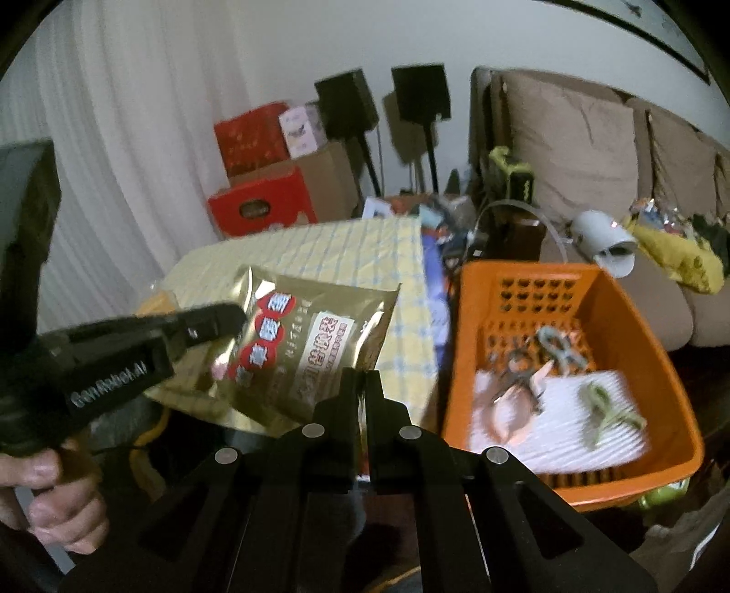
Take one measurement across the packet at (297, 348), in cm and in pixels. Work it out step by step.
True span ≈ 7.2 cm
Opposite edges: (278, 412), (318, 281)
Span in the image = √((318 - 278)² + (412 - 281)²) = 137 px
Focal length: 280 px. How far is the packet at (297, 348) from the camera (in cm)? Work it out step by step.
Depth = focal length × true span / span in the image = 280 × 7.2 / 137 = 14.7 cm
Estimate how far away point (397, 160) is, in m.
1.085
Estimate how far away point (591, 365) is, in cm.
25.3
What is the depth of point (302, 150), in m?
0.787
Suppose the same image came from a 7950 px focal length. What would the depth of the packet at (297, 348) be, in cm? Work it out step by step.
Depth = focal length × true span / span in the image = 7950 × 7.2 / 137 = 417.8 cm
